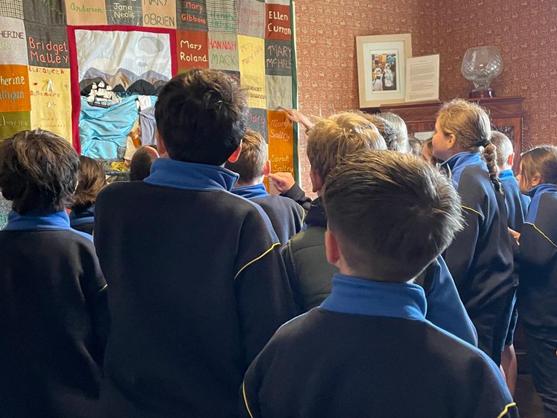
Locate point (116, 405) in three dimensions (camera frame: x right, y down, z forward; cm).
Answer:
(-34, 41, 138)

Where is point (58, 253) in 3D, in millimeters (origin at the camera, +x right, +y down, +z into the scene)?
(-512, 105, 1567)

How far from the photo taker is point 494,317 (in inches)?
100

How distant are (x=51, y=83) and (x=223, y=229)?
84.0 inches

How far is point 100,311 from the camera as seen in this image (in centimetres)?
162

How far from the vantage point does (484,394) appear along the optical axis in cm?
88

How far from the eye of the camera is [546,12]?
4.42 meters

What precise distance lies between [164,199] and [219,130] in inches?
6.9

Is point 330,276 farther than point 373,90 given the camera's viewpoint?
No

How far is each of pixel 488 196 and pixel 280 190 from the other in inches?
31.2

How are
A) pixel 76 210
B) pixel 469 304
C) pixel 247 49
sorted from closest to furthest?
pixel 76 210, pixel 469 304, pixel 247 49

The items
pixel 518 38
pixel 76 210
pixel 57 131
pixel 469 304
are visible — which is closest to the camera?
pixel 76 210

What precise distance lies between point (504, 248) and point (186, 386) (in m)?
1.63

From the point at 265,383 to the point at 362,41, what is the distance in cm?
392

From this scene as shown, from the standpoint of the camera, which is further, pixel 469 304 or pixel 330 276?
pixel 469 304

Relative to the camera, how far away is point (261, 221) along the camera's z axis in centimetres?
132

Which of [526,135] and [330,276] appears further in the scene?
[526,135]

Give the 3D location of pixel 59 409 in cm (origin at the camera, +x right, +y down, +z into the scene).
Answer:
(-51, 47, 156)

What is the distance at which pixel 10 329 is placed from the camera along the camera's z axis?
1.56 metres

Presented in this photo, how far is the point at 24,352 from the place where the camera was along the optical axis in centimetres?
155

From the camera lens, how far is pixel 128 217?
4.48 ft

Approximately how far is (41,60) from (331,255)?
2.48 m

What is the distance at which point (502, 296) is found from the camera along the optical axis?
2550mm
